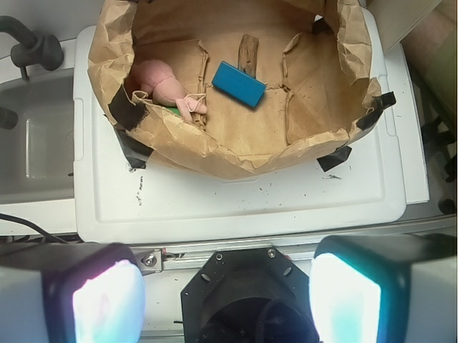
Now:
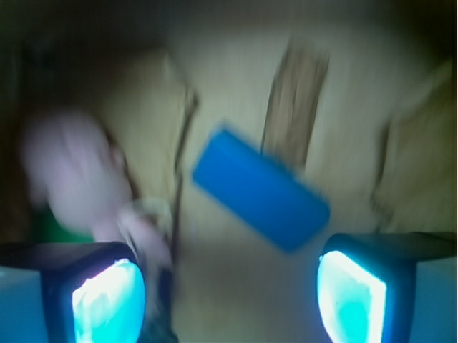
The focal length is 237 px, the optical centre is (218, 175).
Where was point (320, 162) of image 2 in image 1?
[260, 77]
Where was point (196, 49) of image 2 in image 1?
[207, 38]
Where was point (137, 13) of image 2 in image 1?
[183, 24]
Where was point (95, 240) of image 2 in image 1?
[178, 105]
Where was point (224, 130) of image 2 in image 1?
[224, 62]
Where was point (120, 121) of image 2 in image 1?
[176, 68]
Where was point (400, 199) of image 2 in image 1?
[292, 86]
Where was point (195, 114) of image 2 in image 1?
[209, 63]
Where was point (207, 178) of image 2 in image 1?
[219, 80]
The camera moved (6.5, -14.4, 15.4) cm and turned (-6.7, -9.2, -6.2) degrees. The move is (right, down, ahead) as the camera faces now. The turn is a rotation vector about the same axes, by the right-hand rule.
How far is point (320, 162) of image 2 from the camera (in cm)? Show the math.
Same point in image 1: (260, 77)
Lens distortion: small
Corrected for the turn = (260, 77) rotated by (6.7, 9.2, 6.2) degrees = (318, 45)
Disparity in y = 45 - 162 = -117 px
Pixels from centre = 45 - 175 = -130 px
Depth = (focal length * move down - pixels from centre * move ahead) / disparity = (237 * (-14.4) - (-130) * 15.4) / (-117) = (-3412.8 - (-2002)) / (-117) = -1410.8 / (-117) = 12.1 cm
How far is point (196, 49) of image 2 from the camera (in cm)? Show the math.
Same point in image 1: (207, 38)
Lens distortion: small
Corrected for the turn = (207, 38) rotated by (6.7, 9.2, 6.2) degrees = (264, -2)
Disparity in x = 264 - 196 = 68 px
Pixels from centre = 264 - 218 = 46 px
Depth = (focal length * move right - pixels from centre * move ahead) / disparity = (237 * 6.5 - 46 * 15.4) / 68 = (1540.5 - 708.4) / 68 = 832.1 / 68 = 12.2 cm
